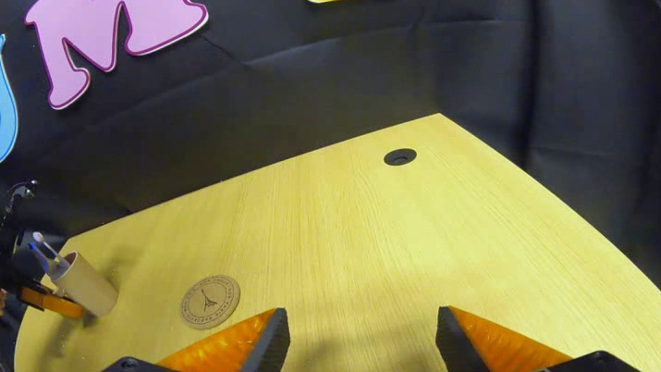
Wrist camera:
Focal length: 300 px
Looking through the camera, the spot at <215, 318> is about 0.278 m away.
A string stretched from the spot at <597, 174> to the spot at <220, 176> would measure 0.729 m.
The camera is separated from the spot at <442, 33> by 0.435 m.
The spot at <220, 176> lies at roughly 0.566 m from the camera.
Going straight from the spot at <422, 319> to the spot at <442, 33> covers 0.498 m.
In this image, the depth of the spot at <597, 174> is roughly 0.380 m.
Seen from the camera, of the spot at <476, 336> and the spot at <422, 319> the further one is the spot at <422, 319>.
